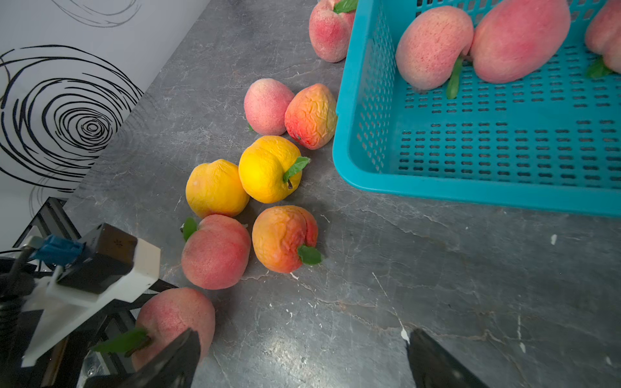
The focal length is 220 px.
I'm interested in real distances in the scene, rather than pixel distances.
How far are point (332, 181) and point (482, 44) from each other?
20.3 cm

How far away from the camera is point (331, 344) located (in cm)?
21.9

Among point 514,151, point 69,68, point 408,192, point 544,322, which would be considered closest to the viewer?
point 408,192

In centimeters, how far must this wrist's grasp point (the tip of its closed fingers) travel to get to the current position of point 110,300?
15.2

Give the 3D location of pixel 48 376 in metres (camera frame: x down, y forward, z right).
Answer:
(0.114, 0.143, -0.169)

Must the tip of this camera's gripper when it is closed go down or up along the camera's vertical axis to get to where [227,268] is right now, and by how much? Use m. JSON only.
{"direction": "down", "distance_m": 0.023}

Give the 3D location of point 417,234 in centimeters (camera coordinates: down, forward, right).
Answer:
(4.1, 22.6, 11.8)

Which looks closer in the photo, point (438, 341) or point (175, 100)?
point (438, 341)

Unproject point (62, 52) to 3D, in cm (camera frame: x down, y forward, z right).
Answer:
(-28.3, 46.6, -52.2)

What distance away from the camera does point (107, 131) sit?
569 mm

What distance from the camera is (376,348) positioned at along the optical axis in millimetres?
205

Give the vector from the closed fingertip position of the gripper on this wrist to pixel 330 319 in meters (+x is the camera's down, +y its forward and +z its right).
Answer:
(0.073, 0.132, 0.027)

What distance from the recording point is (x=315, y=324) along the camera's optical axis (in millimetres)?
230

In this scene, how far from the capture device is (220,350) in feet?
0.841

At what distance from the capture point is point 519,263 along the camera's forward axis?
190mm

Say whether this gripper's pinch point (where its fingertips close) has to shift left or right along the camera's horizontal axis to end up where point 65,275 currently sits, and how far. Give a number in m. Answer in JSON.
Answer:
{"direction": "left", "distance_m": 0.153}

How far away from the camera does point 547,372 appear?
0.164m

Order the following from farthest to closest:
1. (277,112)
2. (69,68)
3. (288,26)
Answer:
1. (69,68)
2. (288,26)
3. (277,112)

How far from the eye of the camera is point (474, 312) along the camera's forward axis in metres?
0.190

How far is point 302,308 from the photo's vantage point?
240 millimetres

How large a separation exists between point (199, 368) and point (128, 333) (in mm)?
100

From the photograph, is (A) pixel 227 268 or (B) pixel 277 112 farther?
(B) pixel 277 112

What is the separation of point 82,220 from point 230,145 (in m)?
0.366

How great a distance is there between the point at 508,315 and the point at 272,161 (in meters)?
0.250

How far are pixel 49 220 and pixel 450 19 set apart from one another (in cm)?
78.1

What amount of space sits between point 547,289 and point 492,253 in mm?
41

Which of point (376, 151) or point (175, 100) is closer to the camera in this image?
point (376, 151)
